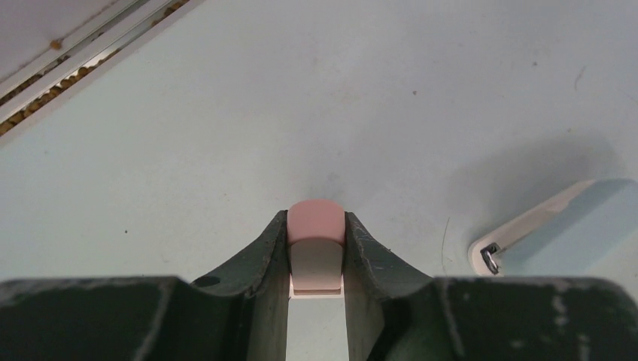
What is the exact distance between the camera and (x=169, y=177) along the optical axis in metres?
0.225

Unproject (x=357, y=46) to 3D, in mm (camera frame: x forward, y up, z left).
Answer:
(231, 97, -27)

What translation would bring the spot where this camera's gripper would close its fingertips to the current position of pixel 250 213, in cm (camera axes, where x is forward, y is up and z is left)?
(7.6, -0.4, 4.7)

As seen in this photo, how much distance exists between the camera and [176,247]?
0.223 meters

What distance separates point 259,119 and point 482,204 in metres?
0.169

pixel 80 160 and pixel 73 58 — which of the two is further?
pixel 73 58

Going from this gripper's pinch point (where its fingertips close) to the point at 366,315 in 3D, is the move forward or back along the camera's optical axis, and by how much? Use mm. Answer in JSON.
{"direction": "back", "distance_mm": 80}

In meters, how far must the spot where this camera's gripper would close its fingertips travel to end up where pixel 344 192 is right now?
0.080

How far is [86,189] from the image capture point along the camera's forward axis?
224mm

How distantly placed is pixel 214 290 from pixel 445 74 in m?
0.223

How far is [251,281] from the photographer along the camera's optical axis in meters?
0.074

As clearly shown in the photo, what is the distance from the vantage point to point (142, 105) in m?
0.227

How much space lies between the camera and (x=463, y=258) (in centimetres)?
22.7

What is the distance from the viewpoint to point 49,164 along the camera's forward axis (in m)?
0.224

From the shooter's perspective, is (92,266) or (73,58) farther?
(73,58)

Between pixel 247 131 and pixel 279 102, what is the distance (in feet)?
0.101

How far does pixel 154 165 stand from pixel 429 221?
0.197 meters

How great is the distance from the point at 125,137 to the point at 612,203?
1.029 ft

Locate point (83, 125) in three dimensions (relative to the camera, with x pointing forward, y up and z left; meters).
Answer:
(0.226, 0.039, 0.167)

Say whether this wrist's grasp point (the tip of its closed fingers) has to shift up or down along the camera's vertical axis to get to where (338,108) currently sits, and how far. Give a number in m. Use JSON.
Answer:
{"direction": "up", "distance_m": 0.069}

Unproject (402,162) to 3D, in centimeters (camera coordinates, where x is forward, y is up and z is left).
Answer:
(22.8, 1.3, -5.8)

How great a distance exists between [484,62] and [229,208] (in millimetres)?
211

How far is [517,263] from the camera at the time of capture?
7.00 inches

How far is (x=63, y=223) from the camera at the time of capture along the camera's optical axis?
22.3cm

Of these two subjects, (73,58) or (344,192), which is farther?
(73,58)
